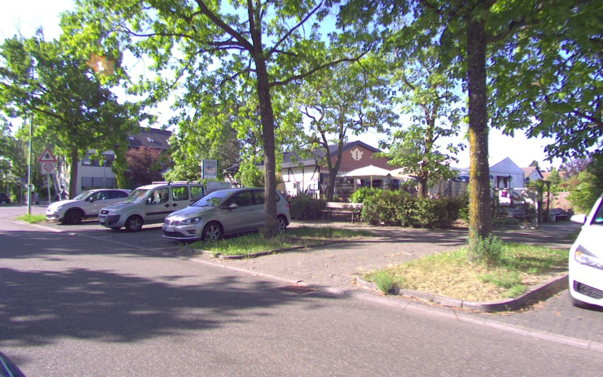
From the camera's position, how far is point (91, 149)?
21423 mm

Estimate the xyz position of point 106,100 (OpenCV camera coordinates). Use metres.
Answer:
(-9.70, -4.24, 18.82)

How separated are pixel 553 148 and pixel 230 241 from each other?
42.7ft

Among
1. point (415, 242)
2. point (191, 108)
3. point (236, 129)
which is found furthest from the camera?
point (236, 129)

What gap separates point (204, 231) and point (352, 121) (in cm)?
1185

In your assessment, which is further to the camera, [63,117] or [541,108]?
[63,117]

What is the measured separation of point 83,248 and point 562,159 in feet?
57.1

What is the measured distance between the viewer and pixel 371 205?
14470mm

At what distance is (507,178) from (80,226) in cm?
2260

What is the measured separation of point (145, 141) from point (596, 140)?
4927 centimetres

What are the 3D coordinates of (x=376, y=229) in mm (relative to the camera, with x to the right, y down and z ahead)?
(2741, 1435, 13734)

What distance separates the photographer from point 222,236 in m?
11.0

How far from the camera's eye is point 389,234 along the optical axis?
12038 mm

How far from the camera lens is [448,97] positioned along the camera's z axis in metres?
15.8

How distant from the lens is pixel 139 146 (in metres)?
49.2

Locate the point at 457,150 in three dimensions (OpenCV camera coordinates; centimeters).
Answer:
(662, -155, 1588)

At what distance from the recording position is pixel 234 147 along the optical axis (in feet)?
160

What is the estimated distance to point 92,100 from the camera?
1892 centimetres

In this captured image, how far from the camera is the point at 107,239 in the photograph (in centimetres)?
1276

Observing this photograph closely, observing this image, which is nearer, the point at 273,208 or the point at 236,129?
the point at 273,208

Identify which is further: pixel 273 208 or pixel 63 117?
pixel 63 117

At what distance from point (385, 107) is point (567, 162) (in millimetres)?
8750

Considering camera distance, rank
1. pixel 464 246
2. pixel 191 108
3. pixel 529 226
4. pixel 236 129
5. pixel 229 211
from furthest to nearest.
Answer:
pixel 529 226
pixel 236 129
pixel 191 108
pixel 229 211
pixel 464 246
